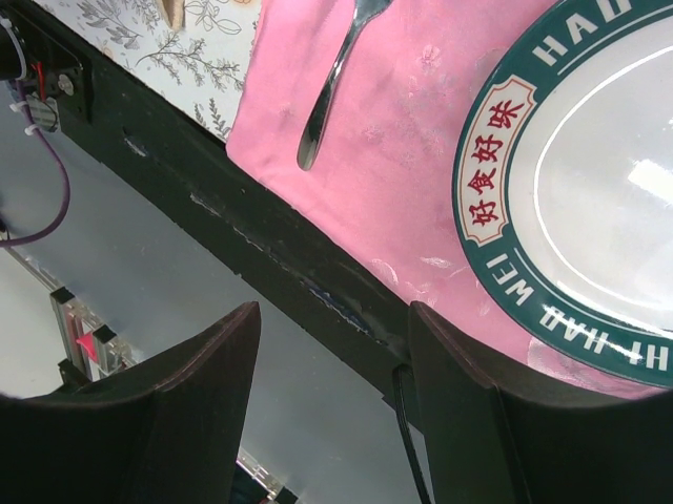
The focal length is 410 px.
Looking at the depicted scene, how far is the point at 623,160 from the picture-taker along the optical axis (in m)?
0.186

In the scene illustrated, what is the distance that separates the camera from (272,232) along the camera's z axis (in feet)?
1.160

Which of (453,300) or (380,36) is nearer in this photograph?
(380,36)

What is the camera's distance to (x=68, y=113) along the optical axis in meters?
0.430

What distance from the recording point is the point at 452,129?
0.727 ft

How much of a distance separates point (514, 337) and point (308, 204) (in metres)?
0.166

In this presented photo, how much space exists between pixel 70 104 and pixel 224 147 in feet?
0.662

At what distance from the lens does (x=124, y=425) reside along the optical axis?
5.6 cm

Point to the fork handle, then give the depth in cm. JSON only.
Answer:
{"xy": [328, 95], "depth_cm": 24.8}

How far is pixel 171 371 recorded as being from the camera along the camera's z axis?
0.083 m

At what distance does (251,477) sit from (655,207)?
0.730m

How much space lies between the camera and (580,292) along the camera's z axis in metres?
0.224

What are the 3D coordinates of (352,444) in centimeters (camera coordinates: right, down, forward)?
(1.8, 21.2, 46.3)

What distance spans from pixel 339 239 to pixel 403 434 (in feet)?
0.537

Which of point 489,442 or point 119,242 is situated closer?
point 489,442

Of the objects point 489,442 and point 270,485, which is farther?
point 270,485

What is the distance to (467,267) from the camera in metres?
0.261

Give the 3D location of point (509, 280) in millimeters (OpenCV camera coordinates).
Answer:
(98, 14, 234)
